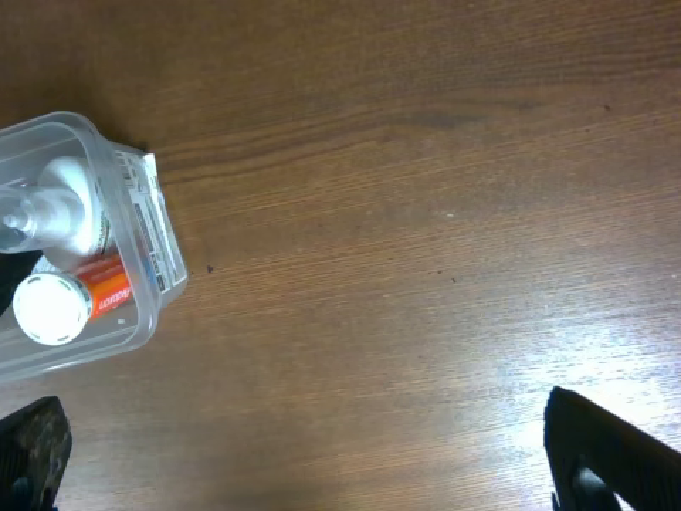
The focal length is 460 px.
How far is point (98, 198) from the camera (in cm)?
24.8
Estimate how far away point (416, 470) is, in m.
0.349
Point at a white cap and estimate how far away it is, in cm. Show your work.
Pixel: (51, 303)
Endpoints: (16, 290), (84, 325)
Size in the image = √((84 − 16)² + (325 − 290)²) = 76 px
True size ≈ 3.4 cm
Depth = focal length × true size ÷ size in the image = 460 × 3.4 ÷ 76 = 20.6 cm
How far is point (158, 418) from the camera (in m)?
0.368
